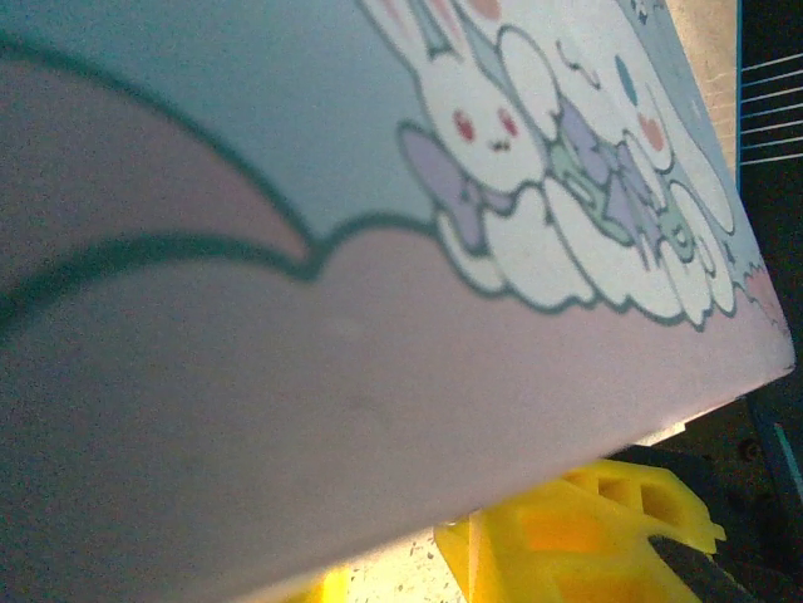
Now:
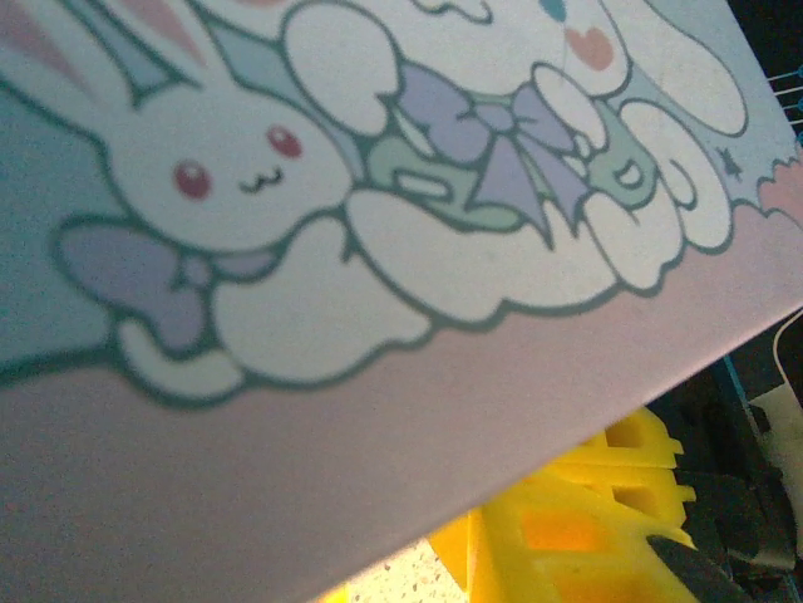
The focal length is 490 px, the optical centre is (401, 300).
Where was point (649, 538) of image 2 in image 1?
on the gripper
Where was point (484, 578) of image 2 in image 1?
on the gripper
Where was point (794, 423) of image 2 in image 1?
out of view
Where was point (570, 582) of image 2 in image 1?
on the gripper
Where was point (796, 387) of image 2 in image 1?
out of view
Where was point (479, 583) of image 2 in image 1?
on the gripper
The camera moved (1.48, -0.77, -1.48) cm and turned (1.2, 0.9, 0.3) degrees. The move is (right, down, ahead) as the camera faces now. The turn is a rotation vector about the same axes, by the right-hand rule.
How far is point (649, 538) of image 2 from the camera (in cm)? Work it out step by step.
Same point in image 1: it moves with the camera, so can't triangulate
Depth by eye ≈ 6.1 cm
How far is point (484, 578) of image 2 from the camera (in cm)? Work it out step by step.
Same point in image 1: it moves with the camera, so can't triangulate
Depth by eye ≈ 5.8 cm
